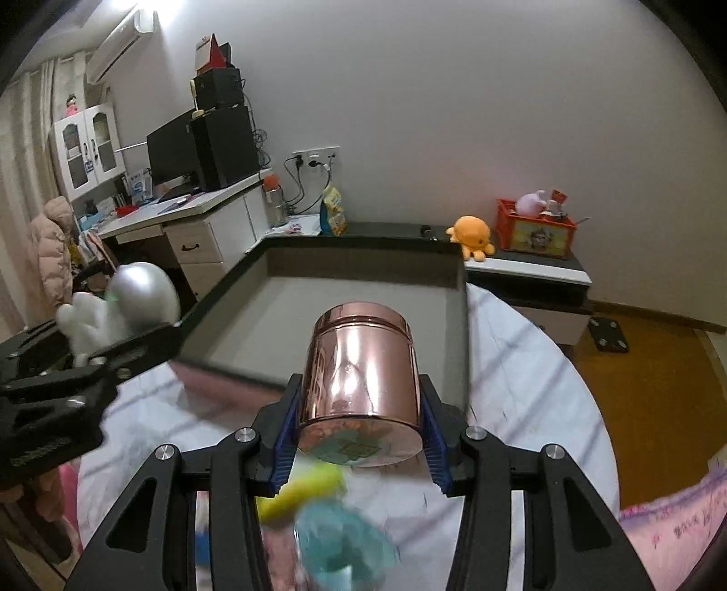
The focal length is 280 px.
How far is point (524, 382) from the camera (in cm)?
21.6
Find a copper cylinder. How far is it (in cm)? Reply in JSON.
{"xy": [359, 409], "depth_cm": 7.7}
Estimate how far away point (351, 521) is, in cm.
13.3
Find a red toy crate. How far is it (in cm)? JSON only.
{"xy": [518, 232], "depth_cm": 94.2}
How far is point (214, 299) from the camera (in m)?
0.299
